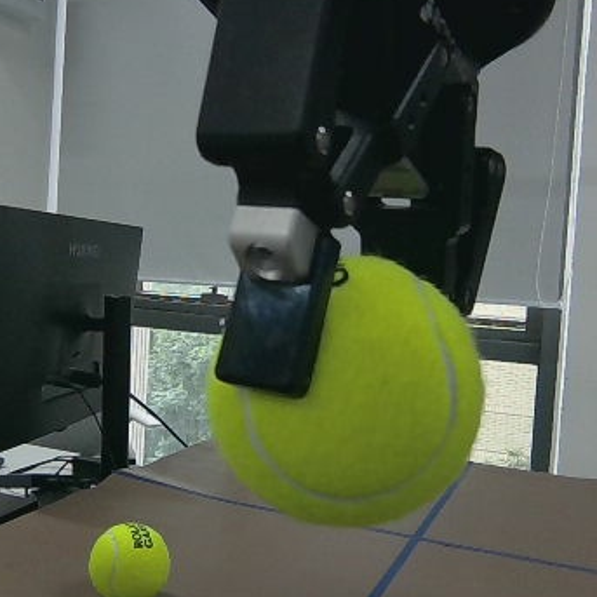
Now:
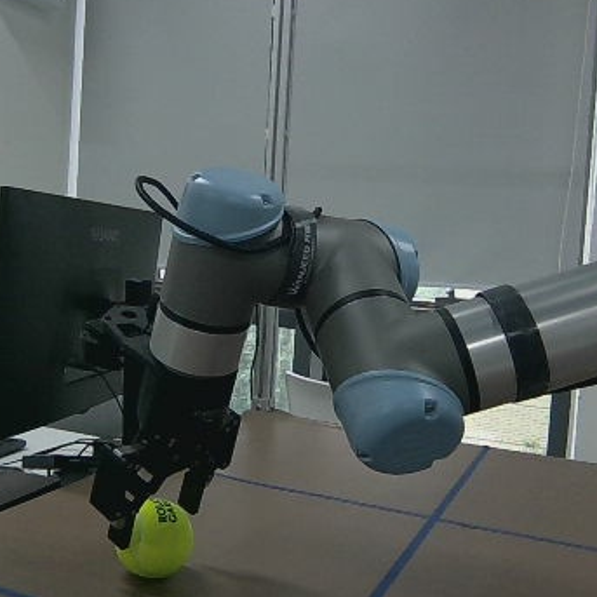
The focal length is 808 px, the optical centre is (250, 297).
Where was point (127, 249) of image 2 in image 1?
[107, 264]
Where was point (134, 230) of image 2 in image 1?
[114, 245]
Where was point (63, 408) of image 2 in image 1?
[42, 425]
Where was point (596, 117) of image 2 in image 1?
[576, 129]
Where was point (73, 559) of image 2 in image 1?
[47, 585]
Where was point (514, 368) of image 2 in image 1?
moved
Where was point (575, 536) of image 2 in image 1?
[558, 555]
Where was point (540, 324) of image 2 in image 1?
moved
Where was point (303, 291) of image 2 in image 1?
moved
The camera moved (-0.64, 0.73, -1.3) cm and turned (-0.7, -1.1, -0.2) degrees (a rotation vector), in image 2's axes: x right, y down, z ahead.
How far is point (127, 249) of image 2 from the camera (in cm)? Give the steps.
Match in image 1: (107, 264)
Lens distortion: small
With the camera's turn undone = (107, 264) rotated by (0.7, 1.1, 0.2) degrees = (123, 254)
Disparity in y = 254 - 249 = 5 px, too small to triangulate
Estimated depth ~ 130.1 cm
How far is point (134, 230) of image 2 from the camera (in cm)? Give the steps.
Match in image 1: (114, 245)
Lens distortion: small
With the camera's turn undone = (114, 245) rotated by (0.7, 1.1, 0.2) degrees = (130, 235)
Disparity in y = 235 - 230 = 5 px, too small to triangulate
Estimated depth ~ 131.3 cm
